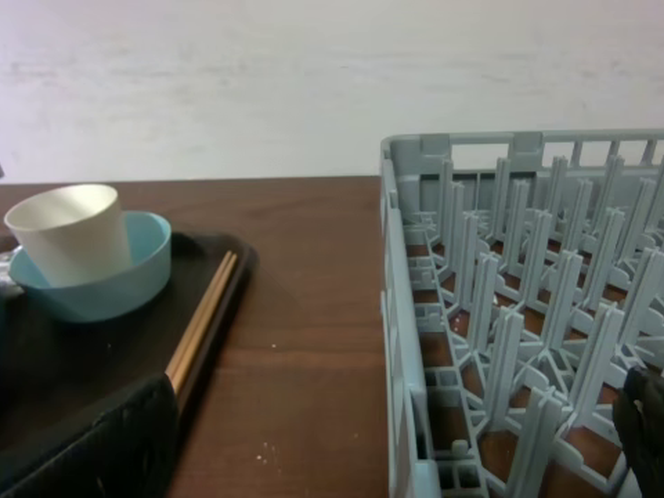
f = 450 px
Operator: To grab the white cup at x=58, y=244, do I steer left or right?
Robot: left
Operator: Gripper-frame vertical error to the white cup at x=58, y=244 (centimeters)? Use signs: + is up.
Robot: -6.1
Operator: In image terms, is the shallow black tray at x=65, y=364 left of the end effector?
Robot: Yes
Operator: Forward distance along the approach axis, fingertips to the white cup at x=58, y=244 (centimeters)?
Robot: 22.1
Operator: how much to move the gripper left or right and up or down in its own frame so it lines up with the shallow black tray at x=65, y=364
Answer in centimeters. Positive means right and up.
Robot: -23.4, -13.9
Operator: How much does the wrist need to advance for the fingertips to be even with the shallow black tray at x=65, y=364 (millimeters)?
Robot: 183
